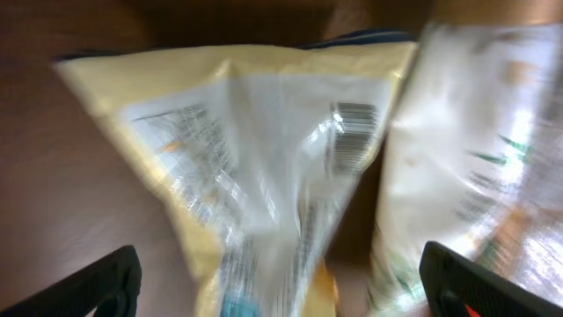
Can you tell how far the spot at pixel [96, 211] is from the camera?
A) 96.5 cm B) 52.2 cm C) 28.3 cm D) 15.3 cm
D
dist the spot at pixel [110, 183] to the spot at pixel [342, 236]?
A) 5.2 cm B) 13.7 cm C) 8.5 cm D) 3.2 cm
B
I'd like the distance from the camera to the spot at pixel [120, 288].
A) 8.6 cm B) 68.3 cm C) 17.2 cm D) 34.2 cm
A
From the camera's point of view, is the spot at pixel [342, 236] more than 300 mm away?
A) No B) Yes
A
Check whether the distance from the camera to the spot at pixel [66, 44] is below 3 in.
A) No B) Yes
A
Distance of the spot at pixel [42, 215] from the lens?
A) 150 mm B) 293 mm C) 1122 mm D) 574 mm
A
